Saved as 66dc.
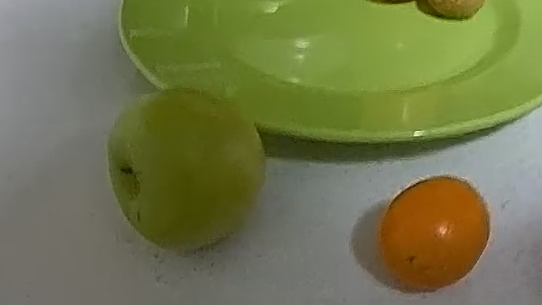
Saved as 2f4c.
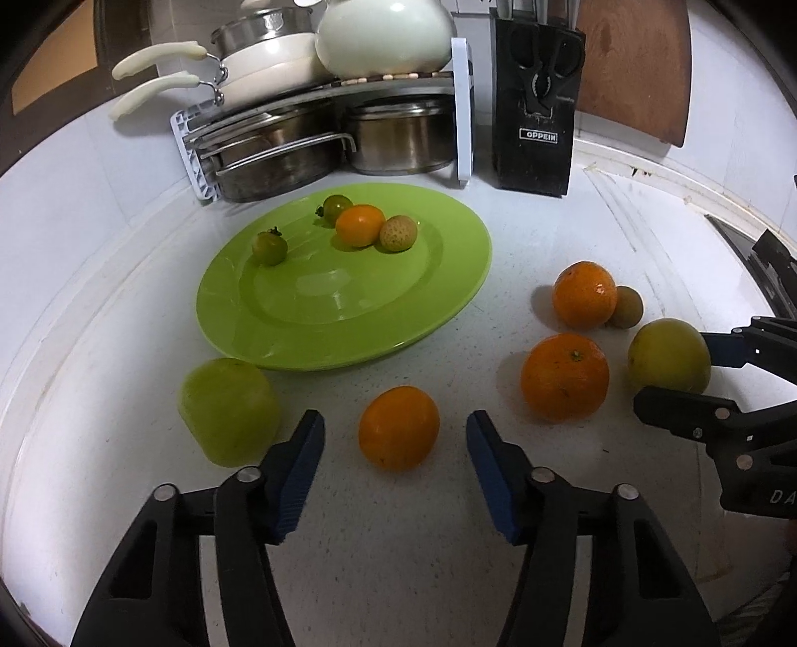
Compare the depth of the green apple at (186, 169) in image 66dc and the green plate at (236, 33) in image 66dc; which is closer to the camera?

Closer: the green apple

